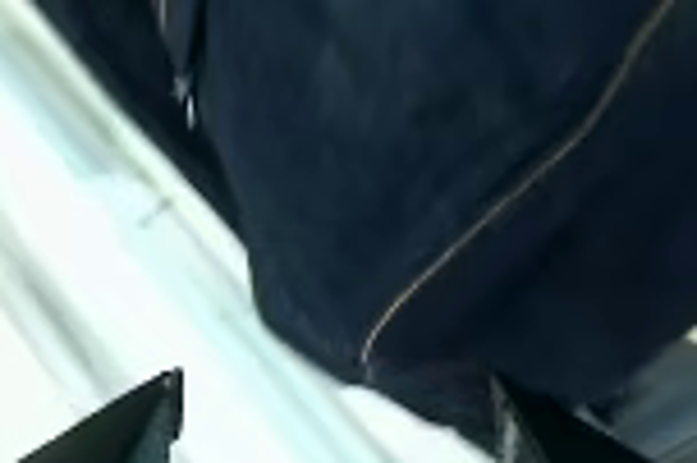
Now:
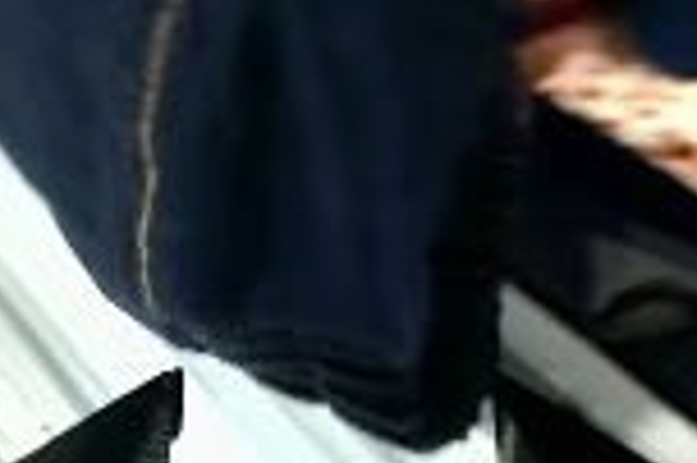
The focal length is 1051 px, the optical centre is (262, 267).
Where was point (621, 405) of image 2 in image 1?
out of view
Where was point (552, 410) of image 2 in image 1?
on the gripper
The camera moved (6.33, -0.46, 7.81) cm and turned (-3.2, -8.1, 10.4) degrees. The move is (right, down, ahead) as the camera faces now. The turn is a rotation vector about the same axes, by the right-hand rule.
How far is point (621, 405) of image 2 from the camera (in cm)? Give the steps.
In image 1: out of view, so can't triangulate
Depth: about 15.5 cm
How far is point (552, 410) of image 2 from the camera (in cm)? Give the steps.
In image 1: it moves with the camera, so can't triangulate
Depth: about 15.9 cm
